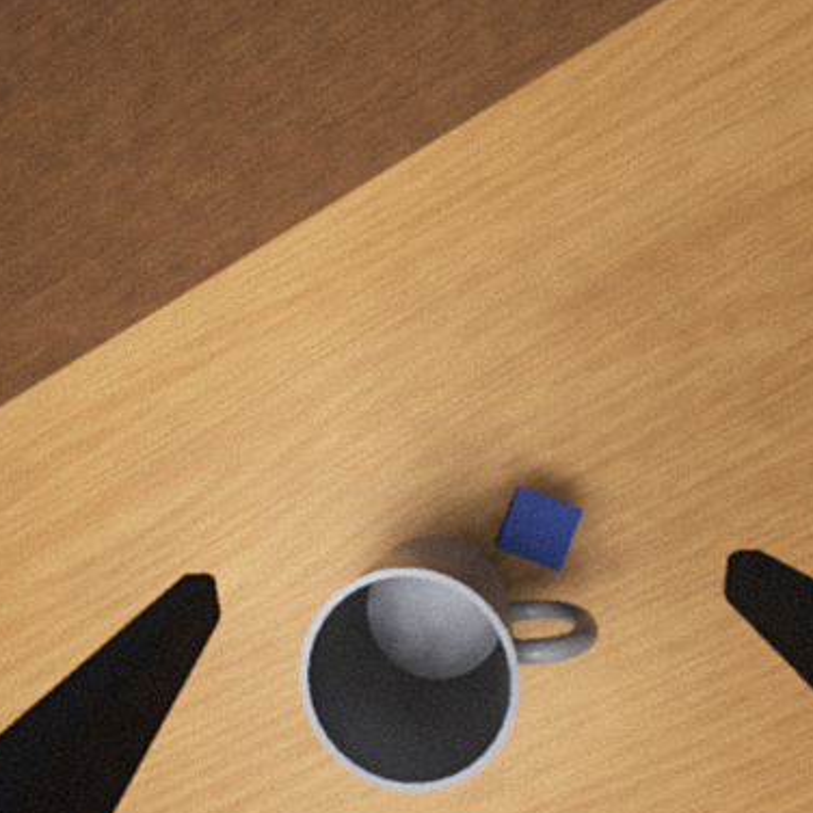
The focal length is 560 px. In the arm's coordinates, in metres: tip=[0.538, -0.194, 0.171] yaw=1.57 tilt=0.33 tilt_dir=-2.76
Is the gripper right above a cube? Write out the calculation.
Cube: pixel (539, 528)
Going straight down, the gripper lands at: (483, 513)
Error right in the picture ≈ 0.028 m
Error up in the picture ≈ -0.006 m
Picture right, in the arm's axes = (cos(yaw), sin(yaw)) = (cos(1.57), sin(1.57)) = (0.001, 1.000)
Picture up, in the arm's axes = (-sin(yaw), cos(yaw)) = (-1.000, 0.001)
Move = error right × picture right + error up × picture up = 0.028 × (0.001, 1.000) + (-0.006) × (-1.000, 0.001) = (0.006, 0.028) m
Goal = tip + move = (0.538, -0.194) + (0.006, 0.028) = (0.544, -0.166) m
Length of the move = √(0.006² + 0.028²) = 0.029 m
Lined up (within 0.02 m)? 0.029 ≥ 0.02, so no
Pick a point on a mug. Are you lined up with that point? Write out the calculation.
Mug: pixel (427, 664)
Going straight down, the gripper lands at: (483, 513)
Error right in the picture ≈ -0.034 m
Error up in the picture ≈ -0.083 m
Picture right, in the arm's axes = (cos(yaw), sin(yaw)) = (cos(1.57), sin(1.57)) = (0.001, 1.000)
Picture up, in the arm's axes = (-sin(yaw), cos(yaw)) = (-1.000, 0.001)
Move = error right × picture right + error up × picture up = -0.034 × (0.001, 1.000) + (-0.083) × (-1.000, 0.001) = (0.083, -0.034) m
Goal = tip + move = (0.538, -0.194) + (0.083, -0.034) = (0.621, -0.228) m
Length of the move = √(0.083² + (-0.034)²) = 0.090 m
Lined up (within 0.02 m)? 0.090 ≥ 0.02, so no
